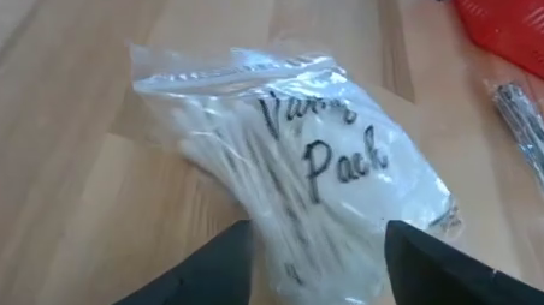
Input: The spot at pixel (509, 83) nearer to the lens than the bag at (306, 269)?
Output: No
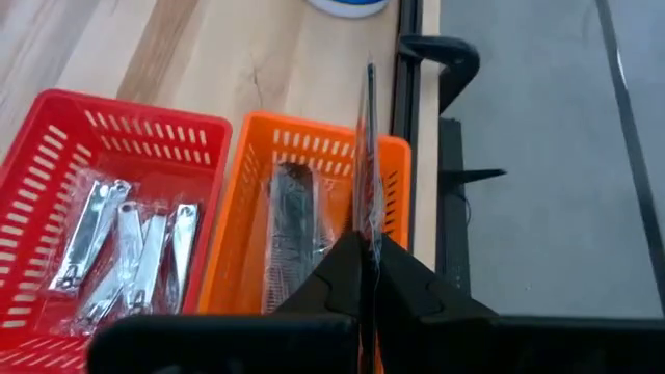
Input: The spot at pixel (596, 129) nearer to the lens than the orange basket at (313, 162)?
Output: No
